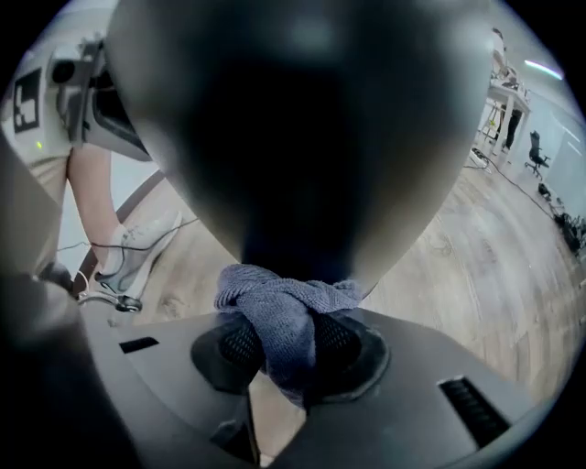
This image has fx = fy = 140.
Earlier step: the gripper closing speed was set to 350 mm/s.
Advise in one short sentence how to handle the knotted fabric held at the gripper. Grip it firmly around its thick bunched part so the soft fabric doesn't slip out.
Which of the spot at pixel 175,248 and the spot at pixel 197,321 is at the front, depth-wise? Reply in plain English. Depth-wise, of the spot at pixel 175,248 and the spot at pixel 197,321, the nearer is the spot at pixel 197,321.
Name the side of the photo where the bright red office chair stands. The office chair is black, not red; it's on the right.
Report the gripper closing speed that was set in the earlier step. 350 mm/s
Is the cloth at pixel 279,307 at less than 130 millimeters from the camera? Yes.
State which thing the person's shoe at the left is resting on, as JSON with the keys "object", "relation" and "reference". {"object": "shoe", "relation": "on", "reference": "floor"}
